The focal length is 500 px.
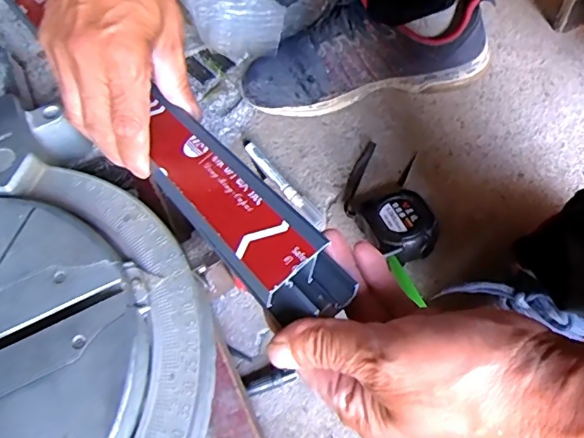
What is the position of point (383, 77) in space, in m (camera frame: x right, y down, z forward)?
(0.105, -0.162, 0.567)

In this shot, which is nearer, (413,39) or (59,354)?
(59,354)

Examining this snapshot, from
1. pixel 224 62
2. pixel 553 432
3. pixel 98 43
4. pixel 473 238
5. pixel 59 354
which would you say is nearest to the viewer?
pixel 553 432

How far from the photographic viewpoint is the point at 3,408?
338 mm

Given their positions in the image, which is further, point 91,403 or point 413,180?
point 413,180

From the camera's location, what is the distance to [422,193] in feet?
1.73

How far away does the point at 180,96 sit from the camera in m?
0.37

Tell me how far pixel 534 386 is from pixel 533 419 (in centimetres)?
1.4

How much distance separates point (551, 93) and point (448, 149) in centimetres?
14.9

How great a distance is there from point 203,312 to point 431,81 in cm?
37.9

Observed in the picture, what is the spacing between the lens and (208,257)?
38.3 centimetres

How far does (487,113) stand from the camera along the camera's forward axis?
57.1 centimetres

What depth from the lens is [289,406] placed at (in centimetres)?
42.7

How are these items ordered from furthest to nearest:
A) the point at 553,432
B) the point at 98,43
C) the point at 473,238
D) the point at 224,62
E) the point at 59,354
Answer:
the point at 224,62, the point at 473,238, the point at 59,354, the point at 98,43, the point at 553,432

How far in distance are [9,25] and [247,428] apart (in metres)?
0.58

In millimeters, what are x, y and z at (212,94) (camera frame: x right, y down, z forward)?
(-97, -152, 607)

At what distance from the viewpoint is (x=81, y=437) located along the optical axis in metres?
0.33

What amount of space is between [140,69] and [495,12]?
20.43 inches

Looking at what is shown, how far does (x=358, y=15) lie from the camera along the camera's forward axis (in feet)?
1.70

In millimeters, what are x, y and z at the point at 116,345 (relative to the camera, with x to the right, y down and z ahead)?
(-124, 89, 352)

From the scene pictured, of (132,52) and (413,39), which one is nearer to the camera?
(132,52)

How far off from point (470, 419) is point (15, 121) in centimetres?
44.0

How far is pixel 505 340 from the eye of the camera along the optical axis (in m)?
0.22
